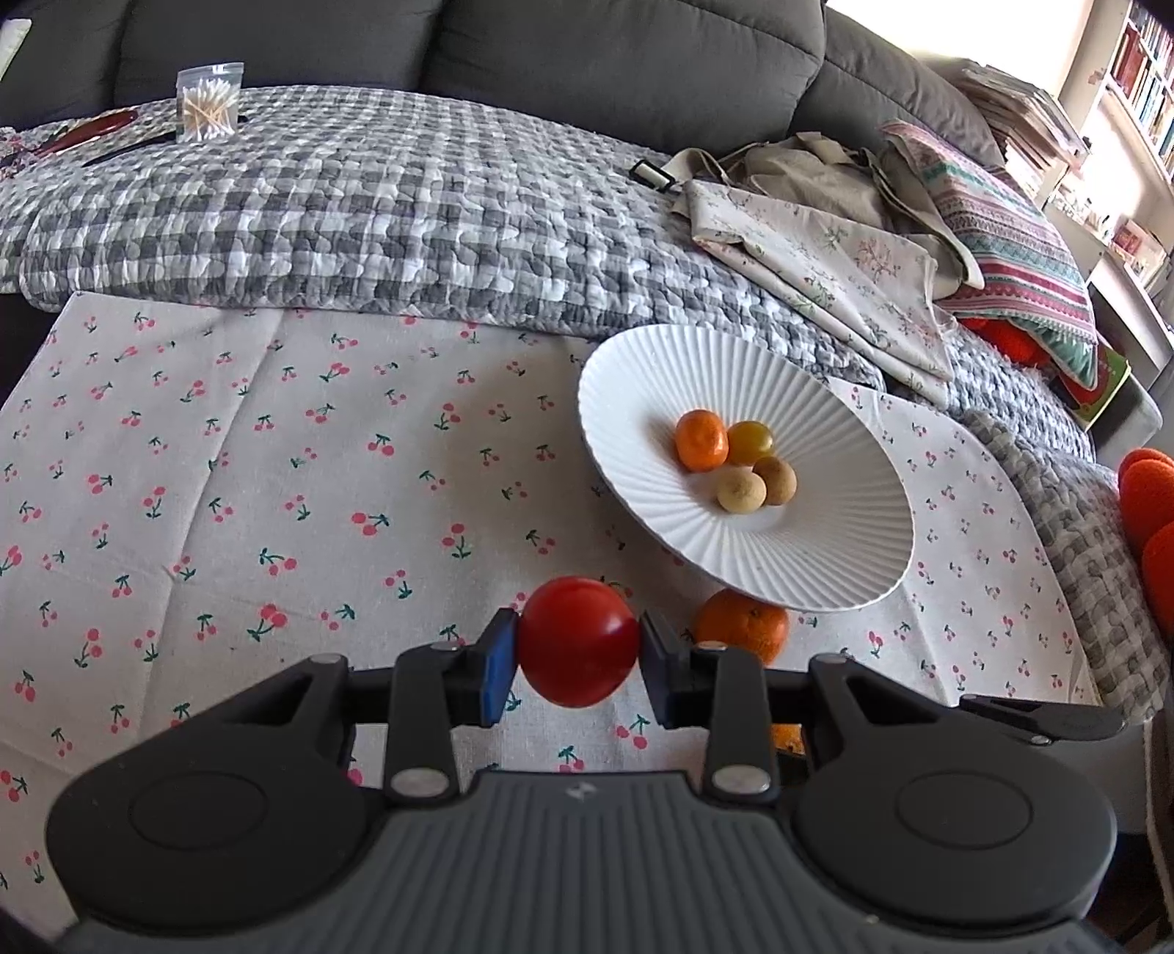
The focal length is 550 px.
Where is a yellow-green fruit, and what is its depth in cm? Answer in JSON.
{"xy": [749, 442], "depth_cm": 31.4}
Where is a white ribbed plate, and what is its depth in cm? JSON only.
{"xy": [829, 543], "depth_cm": 28.6}
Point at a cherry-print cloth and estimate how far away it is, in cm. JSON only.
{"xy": [219, 478], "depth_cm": 22.7}
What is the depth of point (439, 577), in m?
0.231
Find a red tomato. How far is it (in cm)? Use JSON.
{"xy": [577, 641], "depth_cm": 13.6}
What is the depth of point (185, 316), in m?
0.284
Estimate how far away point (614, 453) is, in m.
0.265
